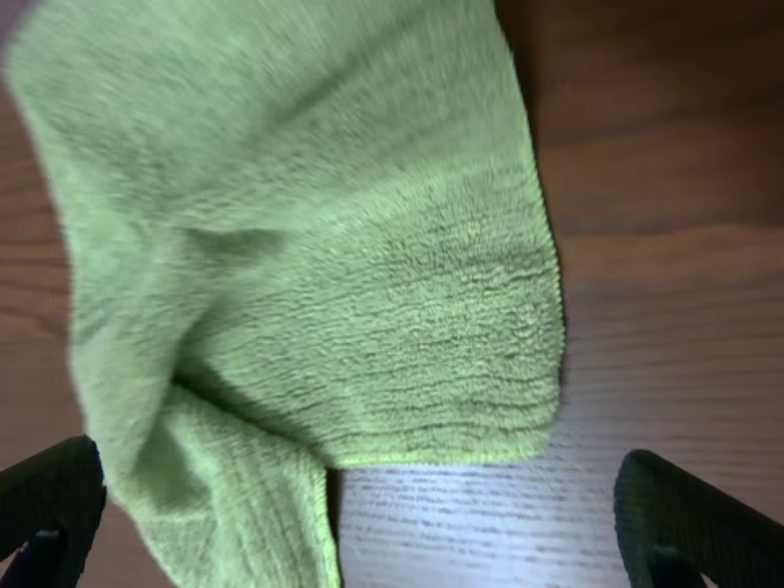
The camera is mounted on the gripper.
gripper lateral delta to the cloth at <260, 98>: Left 3 centimeters
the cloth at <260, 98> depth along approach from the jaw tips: 13 centimeters
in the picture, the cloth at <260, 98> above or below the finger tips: Above
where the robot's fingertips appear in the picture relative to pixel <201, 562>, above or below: Above
